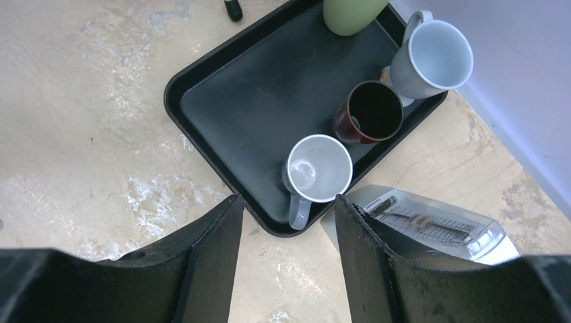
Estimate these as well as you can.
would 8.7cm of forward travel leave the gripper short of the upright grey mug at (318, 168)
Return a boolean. True
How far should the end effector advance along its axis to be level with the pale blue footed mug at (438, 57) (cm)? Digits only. 26.9
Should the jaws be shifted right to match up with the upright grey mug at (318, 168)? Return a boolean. True
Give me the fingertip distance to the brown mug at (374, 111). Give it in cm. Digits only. 25.0
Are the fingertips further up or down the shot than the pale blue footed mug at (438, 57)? Down
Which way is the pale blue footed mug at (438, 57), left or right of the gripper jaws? right
